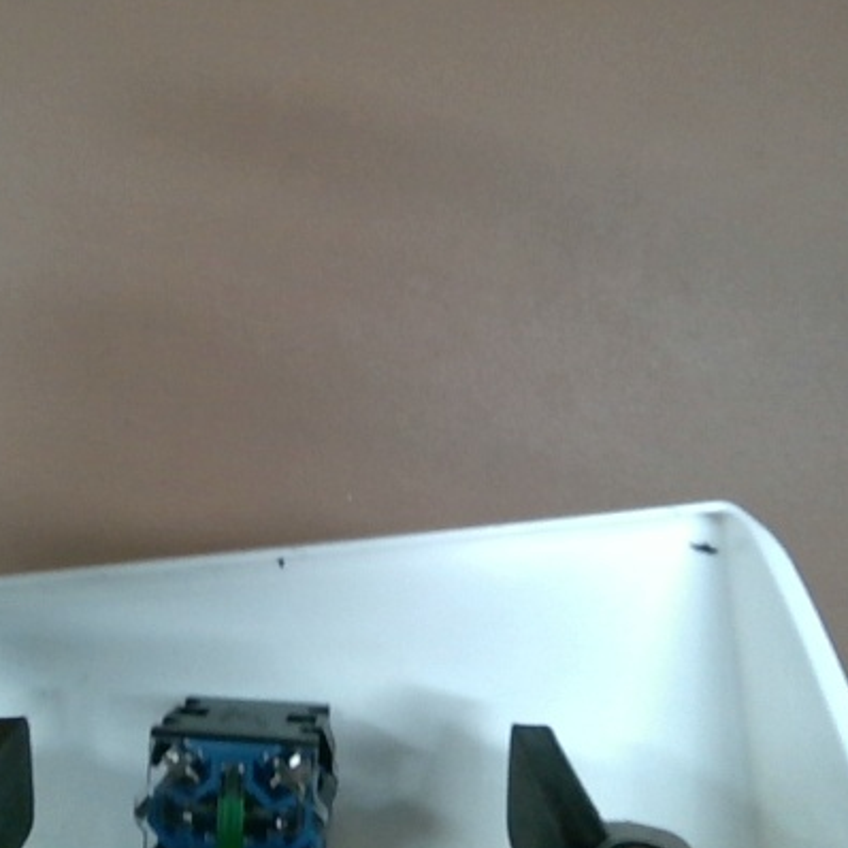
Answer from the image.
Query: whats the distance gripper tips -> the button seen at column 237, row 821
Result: 0.018 meters
